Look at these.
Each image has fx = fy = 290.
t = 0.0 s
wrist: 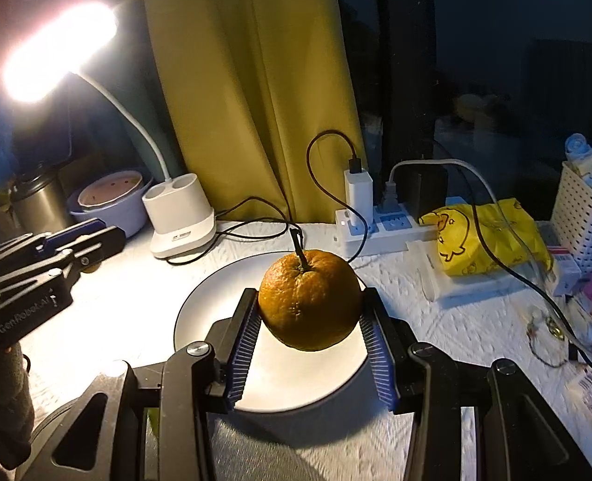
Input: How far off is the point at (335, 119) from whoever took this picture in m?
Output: 0.297m
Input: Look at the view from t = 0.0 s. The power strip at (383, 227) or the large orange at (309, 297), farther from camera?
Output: The power strip
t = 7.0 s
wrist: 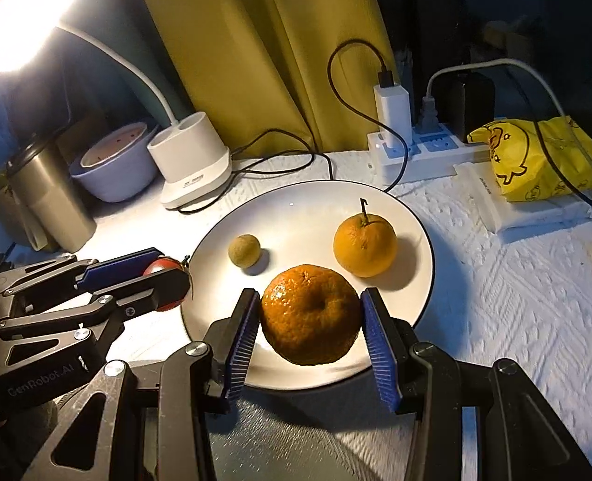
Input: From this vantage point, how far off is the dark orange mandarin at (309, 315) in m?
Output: 0.105m
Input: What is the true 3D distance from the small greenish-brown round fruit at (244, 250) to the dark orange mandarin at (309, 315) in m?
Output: 0.126m
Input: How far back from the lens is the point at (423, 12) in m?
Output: 0.218m
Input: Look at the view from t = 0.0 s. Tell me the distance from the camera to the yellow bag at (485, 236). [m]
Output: 0.225m
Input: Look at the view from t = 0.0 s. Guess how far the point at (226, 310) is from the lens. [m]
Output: 0.276m
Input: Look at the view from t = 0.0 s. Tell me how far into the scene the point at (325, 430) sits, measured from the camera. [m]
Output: 0.176m
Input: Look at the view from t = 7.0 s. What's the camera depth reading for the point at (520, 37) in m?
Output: 0.214m
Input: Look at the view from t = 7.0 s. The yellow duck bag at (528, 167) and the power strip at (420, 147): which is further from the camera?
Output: The power strip
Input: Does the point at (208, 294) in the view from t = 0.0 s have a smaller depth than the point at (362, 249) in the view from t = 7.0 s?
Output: No
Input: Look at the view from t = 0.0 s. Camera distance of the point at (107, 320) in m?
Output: 0.277m
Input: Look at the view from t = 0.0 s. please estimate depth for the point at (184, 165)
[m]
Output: 0.414m
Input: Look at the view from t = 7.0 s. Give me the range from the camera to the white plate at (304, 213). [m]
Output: 0.248m
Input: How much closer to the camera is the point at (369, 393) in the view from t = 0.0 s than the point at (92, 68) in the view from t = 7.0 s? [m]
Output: 0.134m
